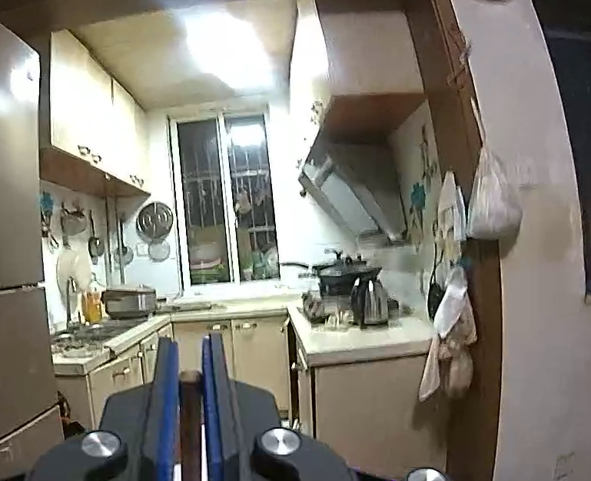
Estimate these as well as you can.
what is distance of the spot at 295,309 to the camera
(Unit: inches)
approximately 109.0 in
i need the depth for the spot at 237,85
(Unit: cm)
approximately 324.9 cm
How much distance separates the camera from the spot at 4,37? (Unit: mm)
approximately 978 mm
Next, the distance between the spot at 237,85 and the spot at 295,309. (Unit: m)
approximately 1.635 m
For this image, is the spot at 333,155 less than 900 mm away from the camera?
nope
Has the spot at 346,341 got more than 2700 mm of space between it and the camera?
nope
